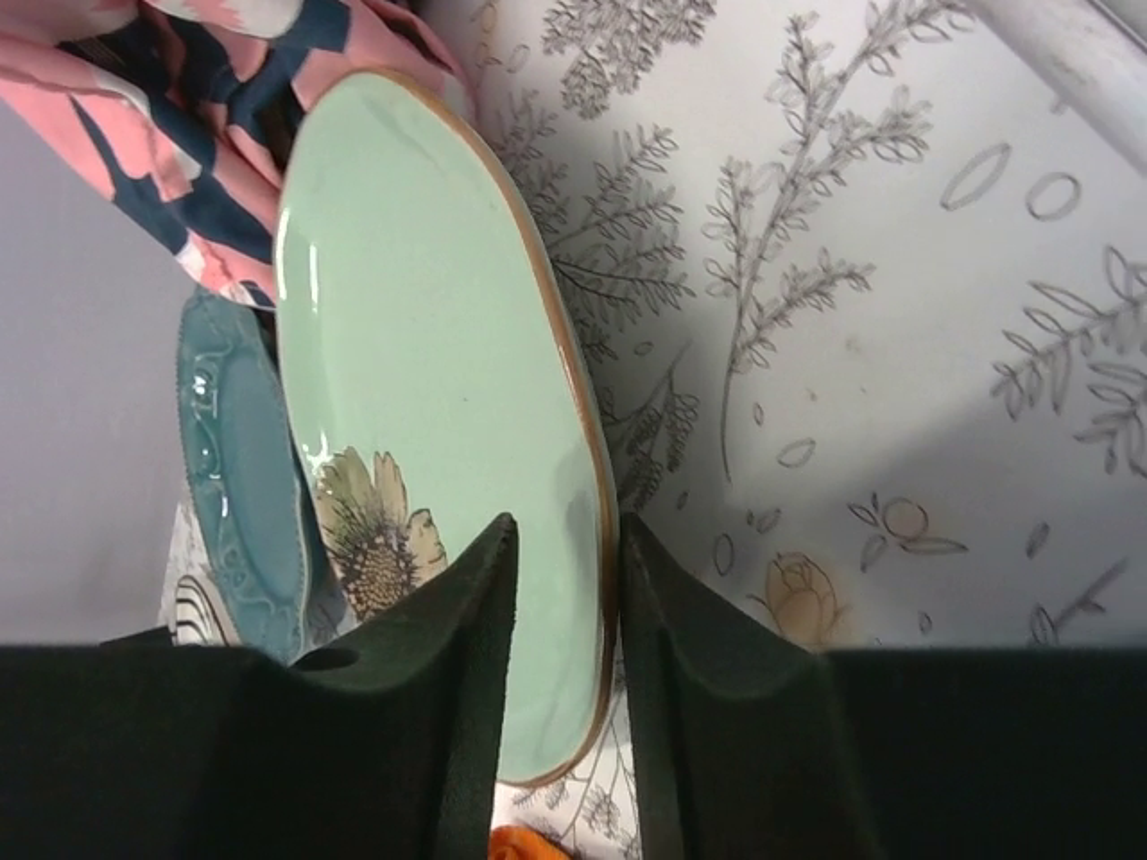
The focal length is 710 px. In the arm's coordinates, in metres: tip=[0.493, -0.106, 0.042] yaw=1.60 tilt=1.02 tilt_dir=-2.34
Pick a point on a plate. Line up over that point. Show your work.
Plate: pixel (443, 412)
Spot straight below the gripper: (657, 502)
Gap right in the image ~ -0.072 m
Gap up in the image ~ 0.013 m
Image right, in the arm's axes = (cos(yaw), sin(yaw)) = (cos(1.60), sin(1.60)) = (-0.029, 1.000)
Image up, in the arm's axes = (-sin(yaw), cos(yaw)) = (-1.000, -0.029)
Move = gap right * image right + gap up * image up = -0.072 * (-0.029, 1.000) + 0.013 * (-1.000, -0.029) = (-0.011, -0.072) m
New position = tip + move = (0.493, -0.106) + (-0.011, -0.072) = (0.482, -0.178) m
Length of the move = sqrt((-0.011)**2 + (-0.072)**2) = 0.073 m
Lined up before the move (within 0.02 m)? 0.073 >= 0.02, so no
